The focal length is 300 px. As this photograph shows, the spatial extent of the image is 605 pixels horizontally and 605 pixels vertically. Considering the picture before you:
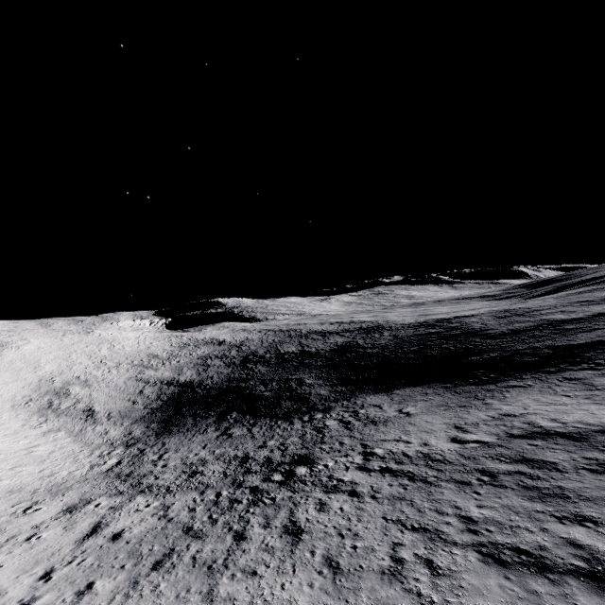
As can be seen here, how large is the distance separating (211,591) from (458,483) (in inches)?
354

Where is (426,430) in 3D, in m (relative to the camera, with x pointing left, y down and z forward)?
(-7.58, 7.81, 18.45)

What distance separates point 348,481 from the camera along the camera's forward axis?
14.1 m

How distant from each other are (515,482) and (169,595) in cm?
1150

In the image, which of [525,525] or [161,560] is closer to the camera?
[525,525]

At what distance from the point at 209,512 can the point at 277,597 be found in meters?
7.96

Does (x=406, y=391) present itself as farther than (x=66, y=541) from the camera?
Yes

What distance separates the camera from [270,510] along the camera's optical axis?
12.8 metres

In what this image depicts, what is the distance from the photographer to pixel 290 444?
23094 mm

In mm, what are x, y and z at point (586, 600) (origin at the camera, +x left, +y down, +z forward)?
(-5403, 5673, 5754)

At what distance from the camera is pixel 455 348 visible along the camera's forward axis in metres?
39.1

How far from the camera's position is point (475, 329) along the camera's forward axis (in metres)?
46.8

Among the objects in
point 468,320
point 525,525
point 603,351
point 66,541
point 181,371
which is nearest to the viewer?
point 525,525

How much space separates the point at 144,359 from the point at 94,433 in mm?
31336

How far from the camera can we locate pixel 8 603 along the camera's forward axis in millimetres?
9570

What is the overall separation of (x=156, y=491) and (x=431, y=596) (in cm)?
1843

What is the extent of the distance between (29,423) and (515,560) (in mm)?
55998

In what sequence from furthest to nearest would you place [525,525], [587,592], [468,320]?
1. [468,320]
2. [525,525]
3. [587,592]

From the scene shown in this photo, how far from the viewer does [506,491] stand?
10.1 m

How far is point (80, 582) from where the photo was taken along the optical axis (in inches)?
398

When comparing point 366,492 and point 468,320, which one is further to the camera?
point 468,320

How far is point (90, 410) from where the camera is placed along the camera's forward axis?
46.8 metres

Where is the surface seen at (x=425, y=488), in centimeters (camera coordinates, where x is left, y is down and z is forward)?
(-474, 714, 1162)
